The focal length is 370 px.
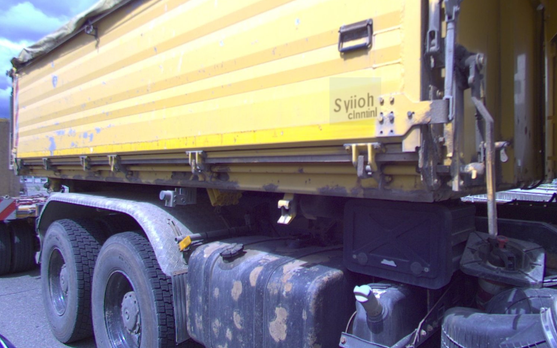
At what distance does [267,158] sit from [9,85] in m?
4.17

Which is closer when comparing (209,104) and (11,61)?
(209,104)

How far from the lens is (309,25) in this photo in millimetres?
1316

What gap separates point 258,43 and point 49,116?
266 cm

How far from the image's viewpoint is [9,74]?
14.3 ft

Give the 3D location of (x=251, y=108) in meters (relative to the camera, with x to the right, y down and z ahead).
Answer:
(-0.14, -0.32, 1.89)

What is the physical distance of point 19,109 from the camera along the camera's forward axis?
13.4 feet

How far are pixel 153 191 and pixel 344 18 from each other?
7.37 ft

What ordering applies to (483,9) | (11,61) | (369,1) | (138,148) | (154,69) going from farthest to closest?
1. (11,61)
2. (138,148)
3. (154,69)
4. (483,9)
5. (369,1)

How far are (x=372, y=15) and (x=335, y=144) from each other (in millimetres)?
469

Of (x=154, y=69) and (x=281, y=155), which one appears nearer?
(x=281, y=155)

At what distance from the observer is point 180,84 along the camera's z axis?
1.64 m

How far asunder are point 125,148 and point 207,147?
96 centimetres

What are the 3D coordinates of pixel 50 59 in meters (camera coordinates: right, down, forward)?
(-1.94, -0.95, 3.33)

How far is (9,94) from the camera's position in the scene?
4.41m

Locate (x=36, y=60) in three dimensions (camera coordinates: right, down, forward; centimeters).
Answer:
(-228, -105, 370)

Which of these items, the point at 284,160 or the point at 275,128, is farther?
the point at 275,128

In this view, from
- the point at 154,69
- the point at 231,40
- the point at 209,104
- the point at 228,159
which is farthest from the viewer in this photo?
the point at 209,104

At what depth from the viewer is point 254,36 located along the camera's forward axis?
1445 millimetres

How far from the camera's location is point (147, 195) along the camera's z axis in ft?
9.41

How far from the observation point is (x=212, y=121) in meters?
1.95

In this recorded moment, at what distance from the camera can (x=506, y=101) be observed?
1159mm

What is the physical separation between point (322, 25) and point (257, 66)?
0.60 m
